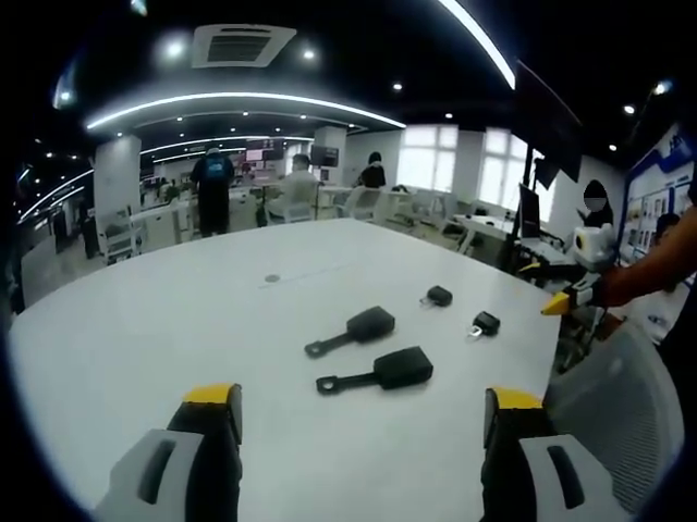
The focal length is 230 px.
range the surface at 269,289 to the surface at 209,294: 15.1cm.
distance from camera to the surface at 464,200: 380.8cm.
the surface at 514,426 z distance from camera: 6.0cm.
